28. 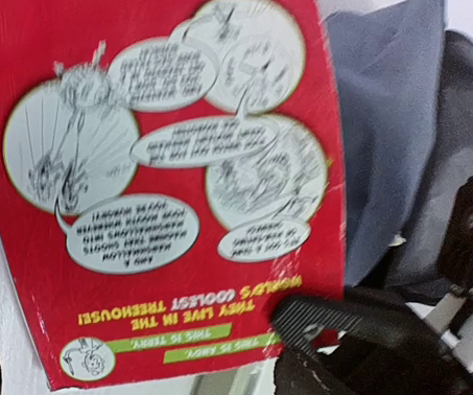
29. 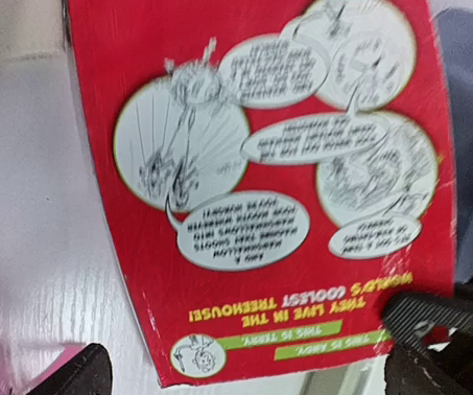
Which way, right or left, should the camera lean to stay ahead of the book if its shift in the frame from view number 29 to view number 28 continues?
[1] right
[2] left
[2]
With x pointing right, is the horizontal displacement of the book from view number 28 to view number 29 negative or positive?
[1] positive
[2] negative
[1]
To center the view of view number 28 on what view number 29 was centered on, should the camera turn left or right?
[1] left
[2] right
[1]
